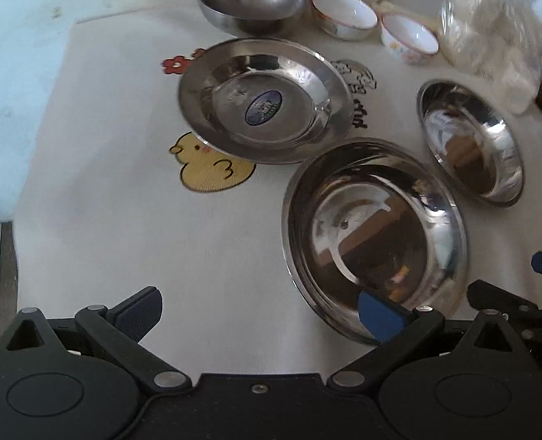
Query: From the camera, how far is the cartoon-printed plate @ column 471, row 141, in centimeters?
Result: 30.2 cm.
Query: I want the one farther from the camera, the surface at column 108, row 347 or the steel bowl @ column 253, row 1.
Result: The steel bowl @ column 253, row 1.
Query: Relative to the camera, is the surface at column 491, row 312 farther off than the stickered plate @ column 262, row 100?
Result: No.
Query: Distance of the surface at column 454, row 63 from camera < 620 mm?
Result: Yes.
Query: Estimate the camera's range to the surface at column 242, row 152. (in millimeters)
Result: 241 mm.
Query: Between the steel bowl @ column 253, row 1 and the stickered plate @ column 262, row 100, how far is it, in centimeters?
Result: 15.1 cm.
